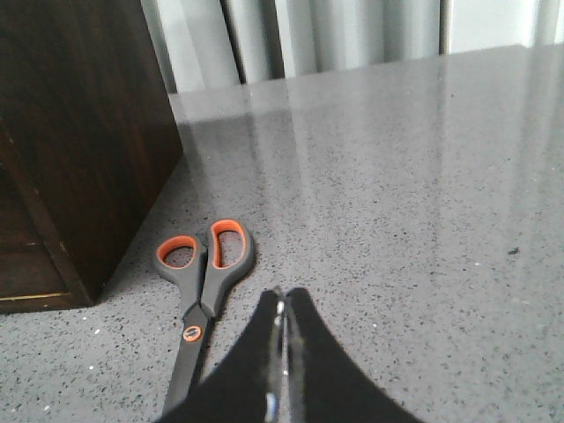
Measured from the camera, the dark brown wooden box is 32 centimetres away.
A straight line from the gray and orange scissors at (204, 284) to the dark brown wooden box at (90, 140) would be 13 centimetres long.
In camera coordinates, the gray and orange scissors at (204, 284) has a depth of 29 centimetres.
